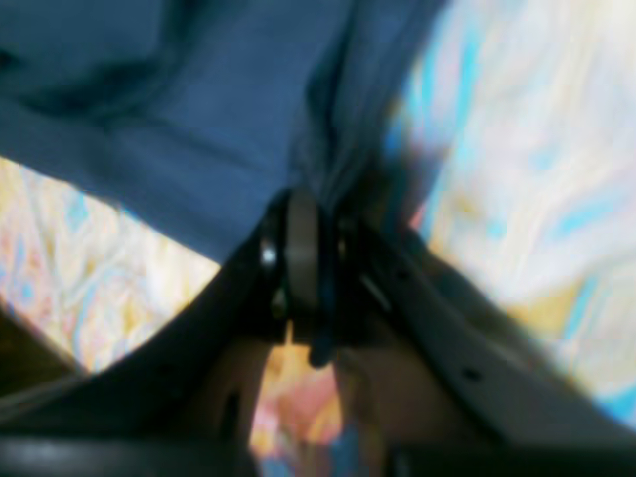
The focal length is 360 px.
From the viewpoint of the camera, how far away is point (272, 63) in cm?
13.1

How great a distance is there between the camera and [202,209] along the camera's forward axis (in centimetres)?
14.8

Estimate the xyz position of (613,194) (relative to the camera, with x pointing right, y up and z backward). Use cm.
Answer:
(6.9, 1.0, -8.4)

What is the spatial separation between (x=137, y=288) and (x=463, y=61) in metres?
0.16

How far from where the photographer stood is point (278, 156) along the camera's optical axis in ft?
0.43

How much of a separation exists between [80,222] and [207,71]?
0.385ft

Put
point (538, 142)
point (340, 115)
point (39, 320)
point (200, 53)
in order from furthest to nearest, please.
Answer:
point (39, 320), point (200, 53), point (340, 115), point (538, 142)

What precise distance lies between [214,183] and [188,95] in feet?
0.14

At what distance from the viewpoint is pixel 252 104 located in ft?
0.45

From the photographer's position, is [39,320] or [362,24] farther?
[39,320]

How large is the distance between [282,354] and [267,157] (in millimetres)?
73

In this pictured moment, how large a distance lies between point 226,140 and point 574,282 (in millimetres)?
123

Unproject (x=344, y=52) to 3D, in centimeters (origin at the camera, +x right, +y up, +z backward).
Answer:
(0.8, 5.8, -11.2)

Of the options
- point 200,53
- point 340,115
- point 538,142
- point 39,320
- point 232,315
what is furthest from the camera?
point 39,320

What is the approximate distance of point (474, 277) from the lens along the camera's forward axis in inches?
3.90

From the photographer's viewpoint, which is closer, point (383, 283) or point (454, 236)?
point (383, 283)

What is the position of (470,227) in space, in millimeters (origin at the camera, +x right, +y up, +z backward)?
(42, 3, -100)

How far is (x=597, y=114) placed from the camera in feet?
0.28

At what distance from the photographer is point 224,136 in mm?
144

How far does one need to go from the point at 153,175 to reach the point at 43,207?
0.372ft

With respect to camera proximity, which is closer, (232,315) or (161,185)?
(232,315)

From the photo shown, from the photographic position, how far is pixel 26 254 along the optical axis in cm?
23.2

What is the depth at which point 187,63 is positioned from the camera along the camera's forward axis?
6.00 inches
